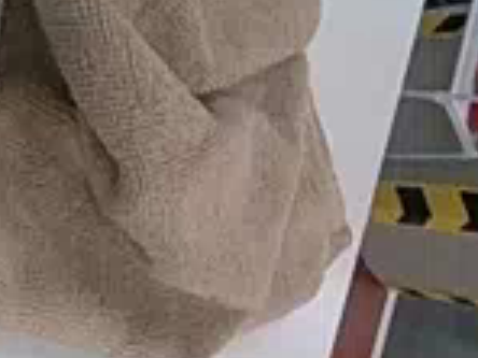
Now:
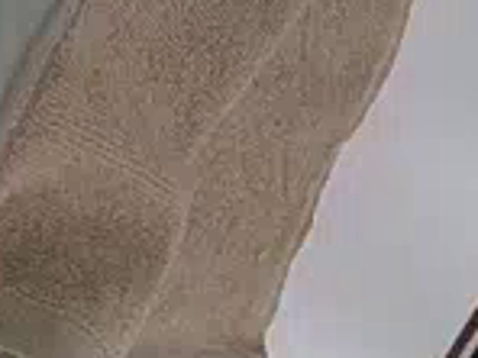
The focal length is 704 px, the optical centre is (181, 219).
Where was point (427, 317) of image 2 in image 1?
out of view
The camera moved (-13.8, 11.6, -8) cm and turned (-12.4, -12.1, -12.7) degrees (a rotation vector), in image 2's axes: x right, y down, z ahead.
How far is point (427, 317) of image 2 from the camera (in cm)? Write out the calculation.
In image 1: out of view, so can't triangulate
Estimated depth ≈ 48.0 cm
